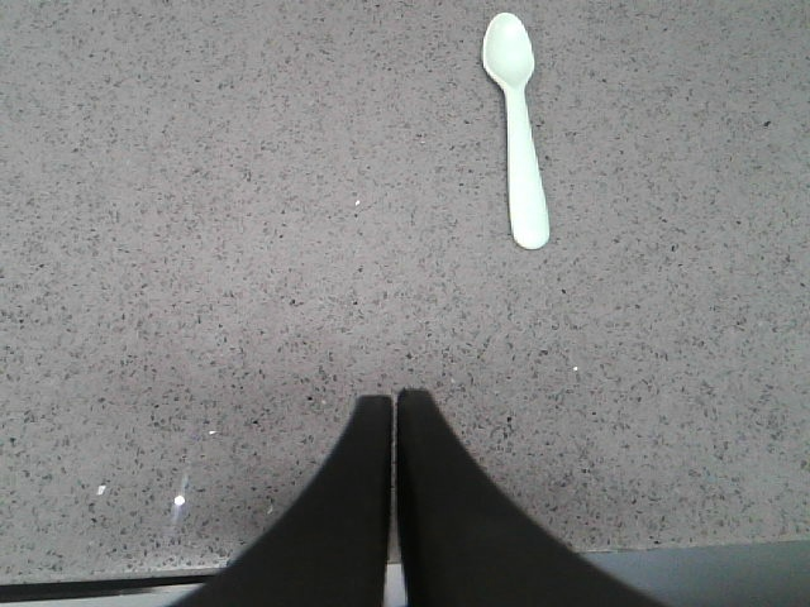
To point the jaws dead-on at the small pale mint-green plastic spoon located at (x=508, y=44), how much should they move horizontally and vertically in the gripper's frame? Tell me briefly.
Move 7.9 centimetres to the right and 6.2 centimetres up.
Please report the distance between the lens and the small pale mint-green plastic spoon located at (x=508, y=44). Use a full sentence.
In this image, the depth of the small pale mint-green plastic spoon located at (x=508, y=44) is roughly 39.8 centimetres.
